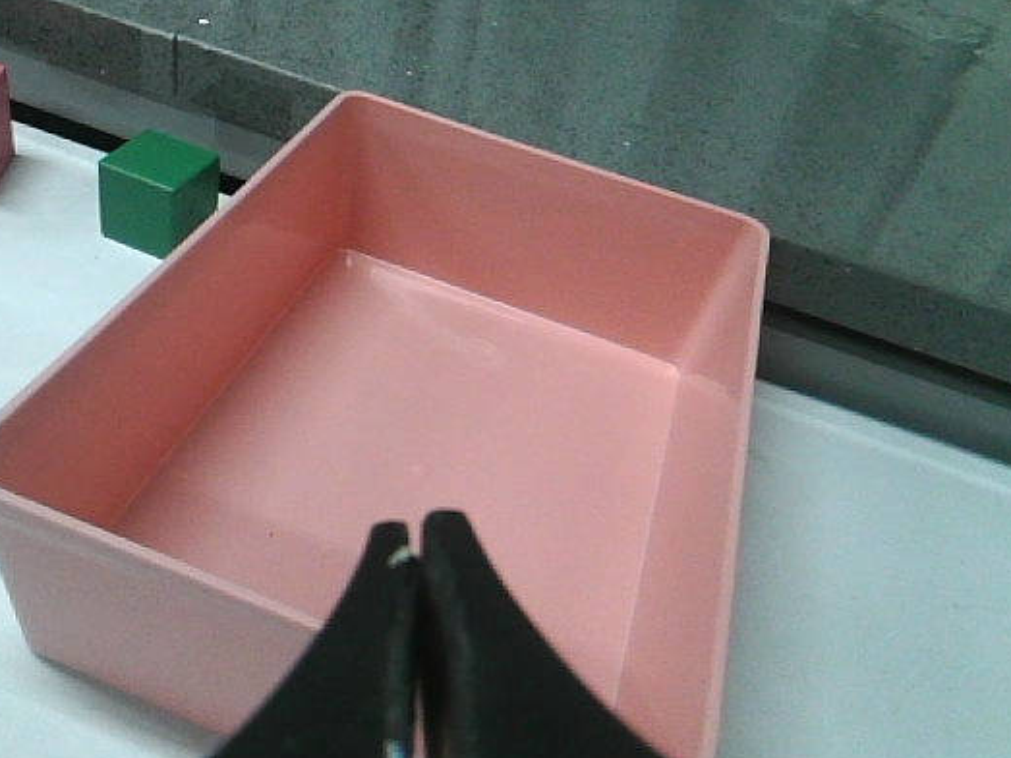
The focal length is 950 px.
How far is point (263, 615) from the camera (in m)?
0.27
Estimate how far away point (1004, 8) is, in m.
0.94
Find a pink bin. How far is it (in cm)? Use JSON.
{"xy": [433, 314], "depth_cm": 54.7}
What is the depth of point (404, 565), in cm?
9.8
